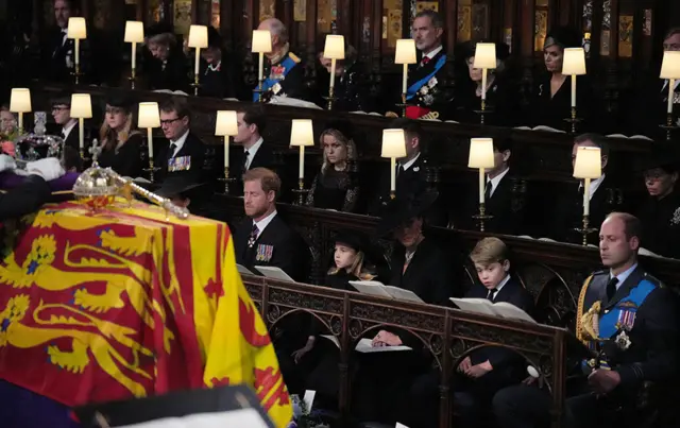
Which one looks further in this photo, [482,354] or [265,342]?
[482,354]

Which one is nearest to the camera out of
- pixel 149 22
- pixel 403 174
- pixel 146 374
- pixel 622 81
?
pixel 146 374

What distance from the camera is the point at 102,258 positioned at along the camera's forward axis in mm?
5395

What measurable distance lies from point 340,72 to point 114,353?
823 cm

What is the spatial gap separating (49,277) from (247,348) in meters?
0.84

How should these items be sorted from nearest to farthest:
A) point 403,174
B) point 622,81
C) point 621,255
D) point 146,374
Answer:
1. point 146,374
2. point 621,255
3. point 403,174
4. point 622,81

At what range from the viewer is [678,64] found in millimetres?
10336

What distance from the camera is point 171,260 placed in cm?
527

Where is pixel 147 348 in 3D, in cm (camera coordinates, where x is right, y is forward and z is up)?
(-73, 530, -51)

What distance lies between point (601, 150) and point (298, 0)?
6.85 m

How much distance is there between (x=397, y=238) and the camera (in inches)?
347

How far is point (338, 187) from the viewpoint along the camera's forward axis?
1093 cm

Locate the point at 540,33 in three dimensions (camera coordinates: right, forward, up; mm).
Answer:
(2032, 14250, 1833)

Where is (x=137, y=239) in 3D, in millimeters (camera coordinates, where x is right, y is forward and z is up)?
(-759, 5270, -96)

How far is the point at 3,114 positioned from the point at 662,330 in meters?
7.44

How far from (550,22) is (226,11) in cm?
413

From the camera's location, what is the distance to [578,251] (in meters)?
8.17

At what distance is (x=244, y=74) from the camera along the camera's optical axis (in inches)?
603

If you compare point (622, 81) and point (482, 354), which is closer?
point (482, 354)

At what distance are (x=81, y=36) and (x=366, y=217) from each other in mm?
5943

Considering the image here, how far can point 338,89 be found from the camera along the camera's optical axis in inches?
521

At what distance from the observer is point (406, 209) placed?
877cm
